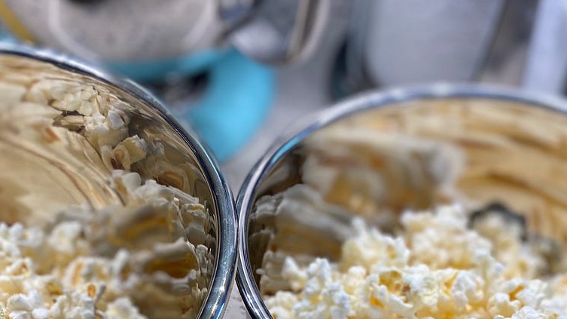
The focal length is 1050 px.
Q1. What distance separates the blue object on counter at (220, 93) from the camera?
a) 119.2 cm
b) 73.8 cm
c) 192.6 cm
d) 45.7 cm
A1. b

